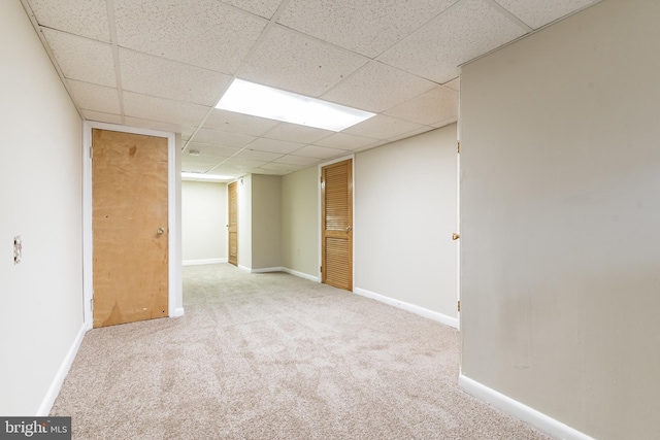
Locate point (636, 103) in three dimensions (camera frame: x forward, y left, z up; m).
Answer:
(1.32, -1.33, 0.50)

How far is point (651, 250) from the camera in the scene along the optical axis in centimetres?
128

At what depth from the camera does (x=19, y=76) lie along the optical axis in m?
1.40

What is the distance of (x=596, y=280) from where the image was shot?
143 centimetres

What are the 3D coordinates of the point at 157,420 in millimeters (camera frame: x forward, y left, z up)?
(1665, 944, -1099)

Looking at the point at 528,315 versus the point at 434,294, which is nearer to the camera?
the point at 528,315

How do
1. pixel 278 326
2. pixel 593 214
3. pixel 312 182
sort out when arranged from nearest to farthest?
pixel 593 214
pixel 278 326
pixel 312 182

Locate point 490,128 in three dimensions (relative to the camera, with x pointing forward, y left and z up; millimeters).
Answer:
(1849, -973, 557)

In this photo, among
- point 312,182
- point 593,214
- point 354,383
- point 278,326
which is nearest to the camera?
point 593,214

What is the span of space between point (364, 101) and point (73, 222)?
273 cm

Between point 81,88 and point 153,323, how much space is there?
2.33 metres

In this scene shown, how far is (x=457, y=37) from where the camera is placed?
170 centimetres

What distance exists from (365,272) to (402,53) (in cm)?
315

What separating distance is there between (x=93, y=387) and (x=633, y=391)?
2954mm

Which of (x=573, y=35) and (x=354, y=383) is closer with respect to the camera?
(x=573, y=35)

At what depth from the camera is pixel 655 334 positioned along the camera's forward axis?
4.12ft

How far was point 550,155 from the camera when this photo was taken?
1589mm

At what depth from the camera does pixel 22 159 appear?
144 centimetres

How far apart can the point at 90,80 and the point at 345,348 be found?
2.84m

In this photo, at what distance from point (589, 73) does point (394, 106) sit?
145cm

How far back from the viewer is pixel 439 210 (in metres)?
3.36

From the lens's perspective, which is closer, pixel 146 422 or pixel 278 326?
pixel 146 422

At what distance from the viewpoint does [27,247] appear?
58.9 inches
